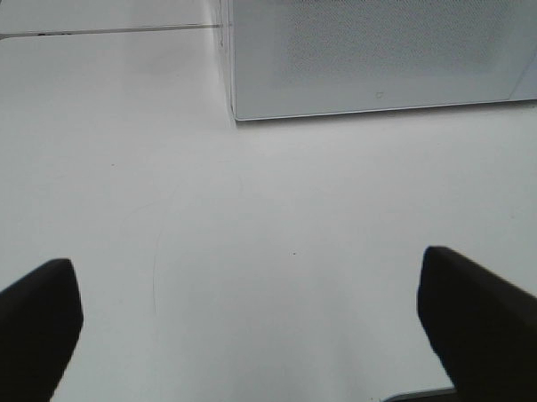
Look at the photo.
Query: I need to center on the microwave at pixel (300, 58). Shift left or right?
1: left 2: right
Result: 2
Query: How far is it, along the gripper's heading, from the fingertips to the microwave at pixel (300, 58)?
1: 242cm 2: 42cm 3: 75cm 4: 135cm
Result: 2
